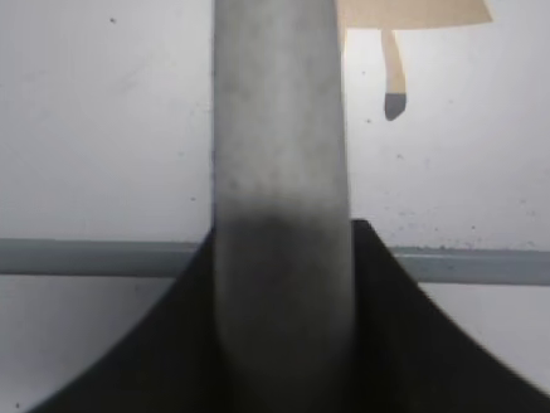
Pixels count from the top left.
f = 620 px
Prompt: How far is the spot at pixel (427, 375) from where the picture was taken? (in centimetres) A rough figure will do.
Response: about 7 cm

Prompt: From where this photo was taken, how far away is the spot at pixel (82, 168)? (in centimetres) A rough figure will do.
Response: about 15 cm

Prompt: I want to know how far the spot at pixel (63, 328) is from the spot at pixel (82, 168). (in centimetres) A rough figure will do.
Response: about 4 cm

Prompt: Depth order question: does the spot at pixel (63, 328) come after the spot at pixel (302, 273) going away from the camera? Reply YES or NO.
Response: YES

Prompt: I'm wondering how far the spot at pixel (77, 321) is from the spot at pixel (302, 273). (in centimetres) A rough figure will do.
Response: about 9 cm

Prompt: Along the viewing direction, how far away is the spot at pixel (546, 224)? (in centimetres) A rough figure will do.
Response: about 15 cm

